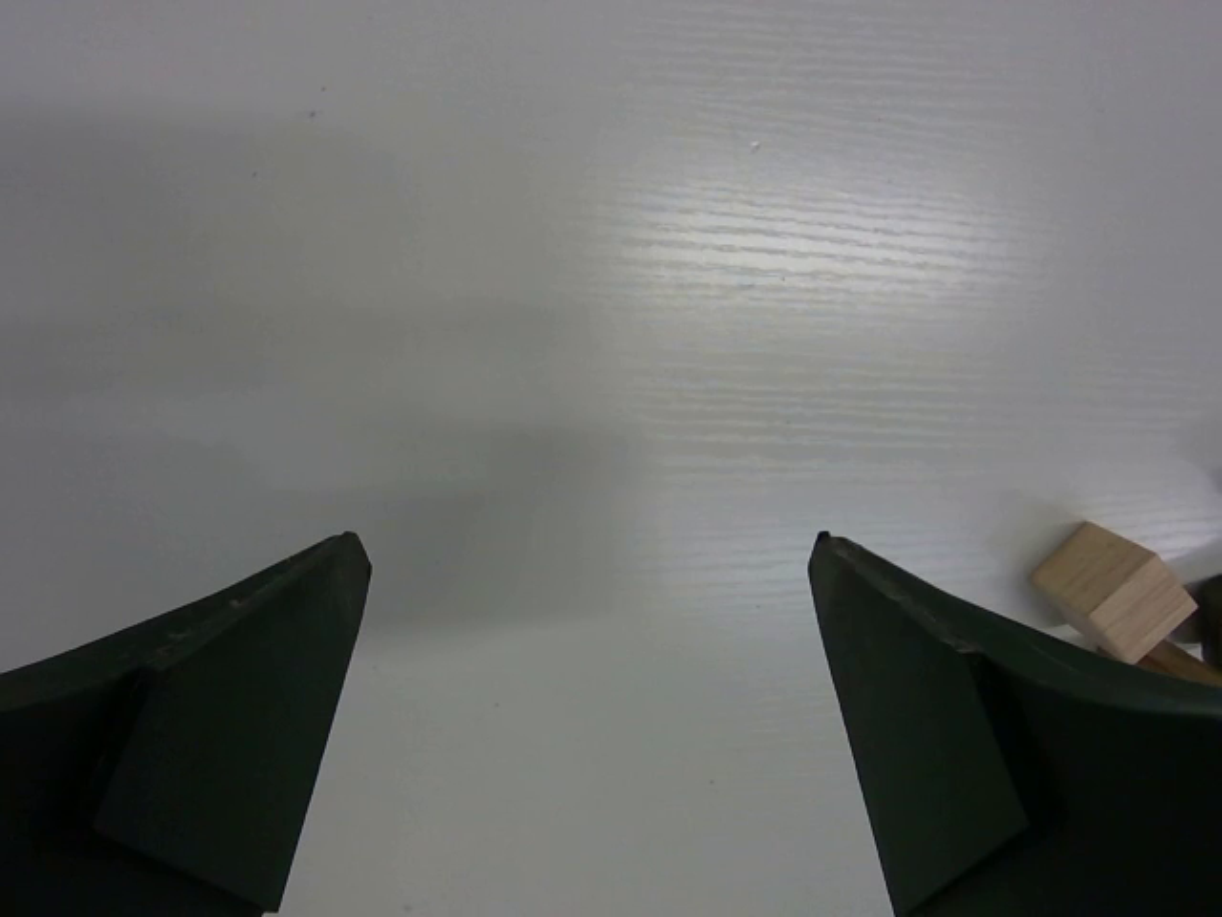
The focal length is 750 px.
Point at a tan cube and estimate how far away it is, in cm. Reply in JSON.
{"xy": [1110, 583], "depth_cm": 24.1}
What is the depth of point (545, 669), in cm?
24.2
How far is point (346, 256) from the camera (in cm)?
19.8
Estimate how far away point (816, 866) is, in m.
0.28
